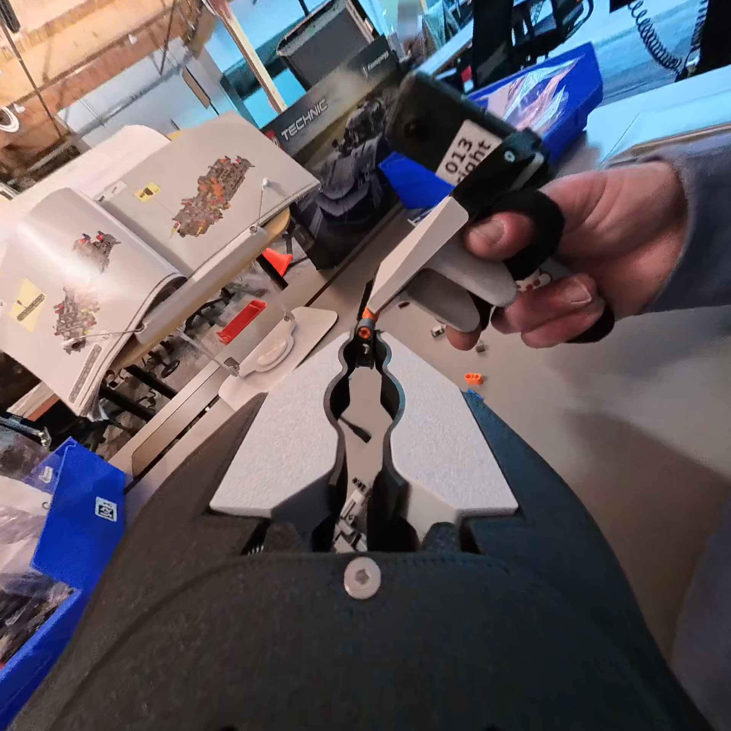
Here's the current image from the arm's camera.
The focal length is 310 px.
Determine whether the open instruction booklet at <158, 237> or the small orange pin at <368, 313> is closer to the camera.
[A] the small orange pin
[B] the open instruction booklet
[A]
Pick the nearer of the small dark grey connector at <363, 336> and the lego box at <344, 158>.
[A] the small dark grey connector
[B] the lego box
[A]
The lego box at <344, 158> to the small dark grey connector at <363, 336>, how far?
[A] 0.63 m
[B] 1.18 m
[A]
Find the distance between the spot at <438, 1> and the camera.
[A] 7.18 m
[B] 12.94 m
[C] 3.98 m
[C]
